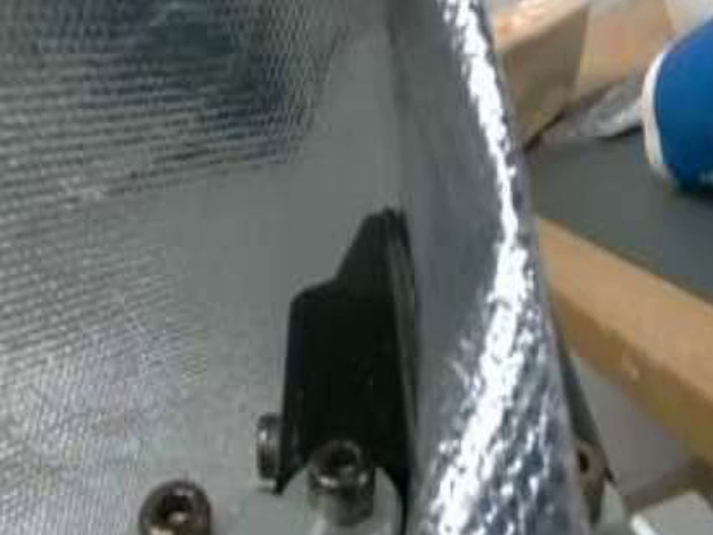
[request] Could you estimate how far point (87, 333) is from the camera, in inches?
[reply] 6.4
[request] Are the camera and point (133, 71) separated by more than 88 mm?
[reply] Yes
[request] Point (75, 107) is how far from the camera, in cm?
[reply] 15.3
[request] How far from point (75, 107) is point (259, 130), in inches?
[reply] 1.4
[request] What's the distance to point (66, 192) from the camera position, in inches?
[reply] 6.2
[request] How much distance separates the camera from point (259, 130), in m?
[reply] 0.161
